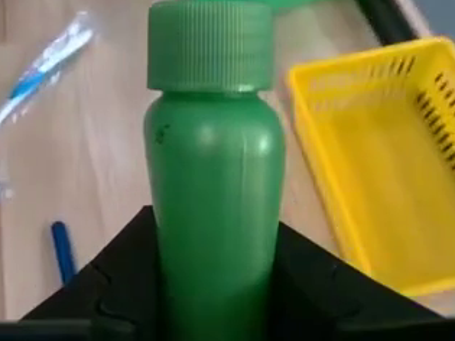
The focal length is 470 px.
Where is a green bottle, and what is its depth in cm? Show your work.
Location: (214, 133)
Edges: (153, 199), (279, 199)
Span in pixels = 279 - 153 = 126 px
Physical span ≈ 2.1 cm
Distance = focal length · physical span / span in pixels = 470 · 2.1 / 126 = 7.8 cm
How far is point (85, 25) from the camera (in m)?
0.419
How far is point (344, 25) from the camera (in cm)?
39.5
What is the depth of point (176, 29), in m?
0.078
